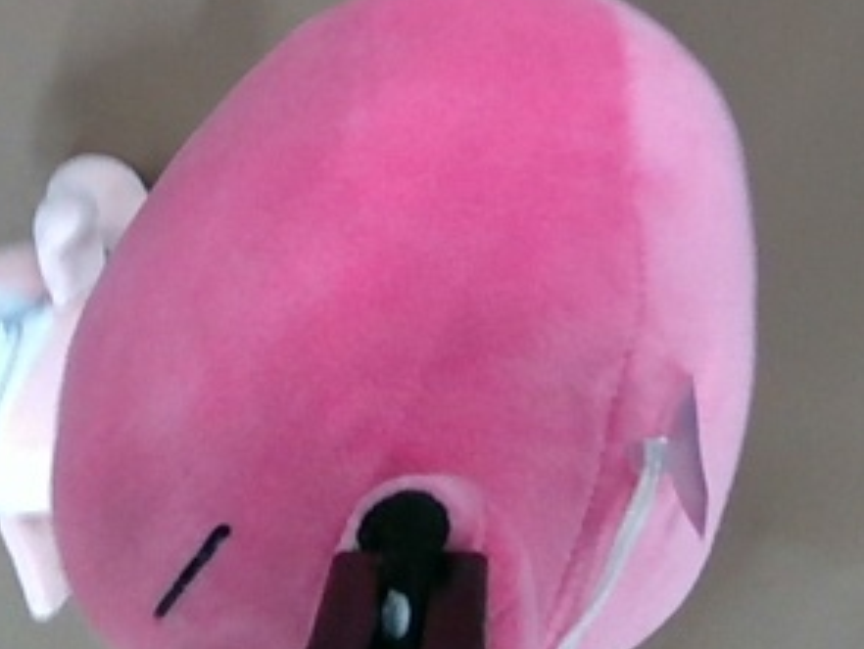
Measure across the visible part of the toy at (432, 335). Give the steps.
Real size ≈ 13.9 cm
Edges: (59, 397), (755, 283)
Size in pixels = √((755 - 59)² + (397 - 283)²) = 705 px
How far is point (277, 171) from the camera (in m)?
0.205
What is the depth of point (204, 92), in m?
0.531
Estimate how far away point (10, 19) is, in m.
0.512
